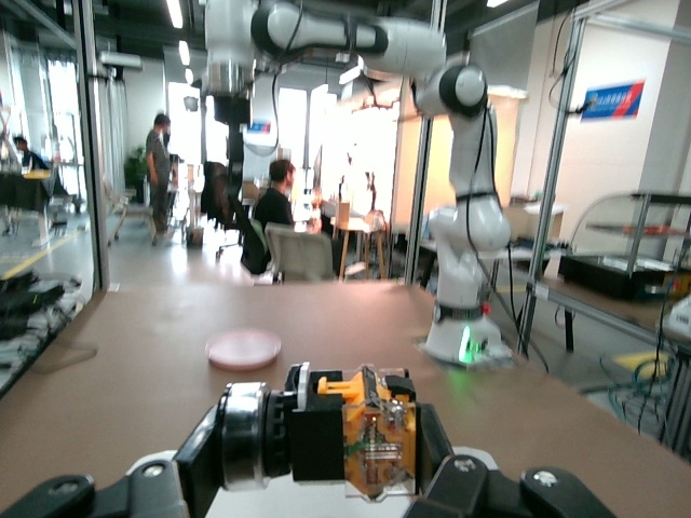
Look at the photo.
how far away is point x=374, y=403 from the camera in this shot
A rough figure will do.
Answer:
5 in
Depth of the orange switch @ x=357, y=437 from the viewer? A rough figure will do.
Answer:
5 in
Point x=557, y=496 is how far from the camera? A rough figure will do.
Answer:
4 in
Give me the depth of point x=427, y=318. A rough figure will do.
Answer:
55 in
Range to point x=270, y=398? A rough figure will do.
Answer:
6 in
